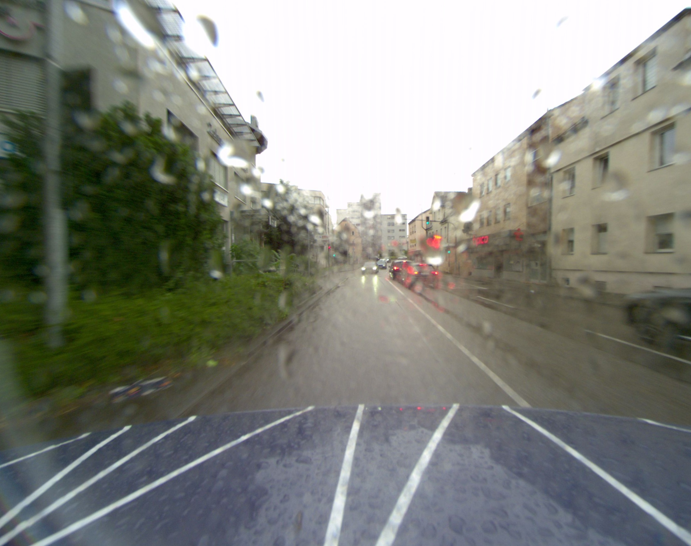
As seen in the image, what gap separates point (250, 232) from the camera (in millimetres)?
20075

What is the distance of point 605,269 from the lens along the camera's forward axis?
1102 cm

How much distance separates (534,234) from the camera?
16434mm

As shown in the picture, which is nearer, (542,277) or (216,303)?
(216,303)

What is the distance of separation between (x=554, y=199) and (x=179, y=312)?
17.5m

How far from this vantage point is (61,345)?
340 cm

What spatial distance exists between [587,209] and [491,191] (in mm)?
10647

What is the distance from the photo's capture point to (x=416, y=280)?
601 inches

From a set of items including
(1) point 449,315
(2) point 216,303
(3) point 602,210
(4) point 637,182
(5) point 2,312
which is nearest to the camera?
(5) point 2,312

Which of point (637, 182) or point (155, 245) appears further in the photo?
point (637, 182)

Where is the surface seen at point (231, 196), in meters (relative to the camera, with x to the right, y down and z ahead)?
(-6.44, -4.39, 16.42)

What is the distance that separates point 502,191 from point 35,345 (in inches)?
935

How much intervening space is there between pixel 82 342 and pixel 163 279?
179 centimetres

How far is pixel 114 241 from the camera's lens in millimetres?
4457

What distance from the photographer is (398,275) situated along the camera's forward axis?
2147 cm

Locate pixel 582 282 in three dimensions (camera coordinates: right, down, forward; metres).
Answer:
(11.13, 0.43, 12.45)

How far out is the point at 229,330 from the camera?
4983 millimetres

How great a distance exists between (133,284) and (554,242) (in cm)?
1753

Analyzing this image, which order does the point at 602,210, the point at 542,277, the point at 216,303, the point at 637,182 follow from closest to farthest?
the point at 216,303 → the point at 637,182 → the point at 602,210 → the point at 542,277

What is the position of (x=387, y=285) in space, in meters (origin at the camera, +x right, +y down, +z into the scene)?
(2.86, 0.79, 18.48)

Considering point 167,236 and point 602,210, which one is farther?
point 602,210

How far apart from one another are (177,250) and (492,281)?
19644 mm

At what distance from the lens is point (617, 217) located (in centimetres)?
1042
